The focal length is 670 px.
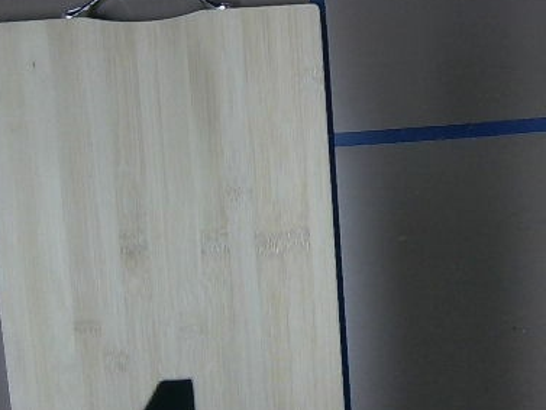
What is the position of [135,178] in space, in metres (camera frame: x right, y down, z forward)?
(-0.095, -0.019, 0.479)

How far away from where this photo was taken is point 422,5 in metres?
0.44

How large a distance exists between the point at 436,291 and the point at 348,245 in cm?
7.2

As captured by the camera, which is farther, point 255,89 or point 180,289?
point 180,289

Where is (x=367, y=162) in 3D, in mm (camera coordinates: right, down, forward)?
(66, -29, 468)

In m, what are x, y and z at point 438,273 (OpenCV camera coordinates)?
(0.118, 0.049, 0.475)

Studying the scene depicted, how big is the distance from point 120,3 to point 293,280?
0.744 feet

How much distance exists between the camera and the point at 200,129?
18.42 inches

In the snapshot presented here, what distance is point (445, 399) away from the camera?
49.2cm

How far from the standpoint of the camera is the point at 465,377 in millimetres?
487

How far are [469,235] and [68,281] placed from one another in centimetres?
28.6

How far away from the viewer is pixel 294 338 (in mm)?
487

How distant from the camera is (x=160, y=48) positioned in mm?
463

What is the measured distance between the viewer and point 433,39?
44.7 cm

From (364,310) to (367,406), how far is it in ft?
0.24

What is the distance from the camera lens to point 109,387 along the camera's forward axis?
1.669 ft

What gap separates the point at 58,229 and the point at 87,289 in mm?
47

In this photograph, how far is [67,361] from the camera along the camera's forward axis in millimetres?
510

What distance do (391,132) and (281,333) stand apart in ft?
0.54

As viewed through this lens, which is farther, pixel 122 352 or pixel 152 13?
pixel 122 352

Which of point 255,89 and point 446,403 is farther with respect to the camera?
point 446,403
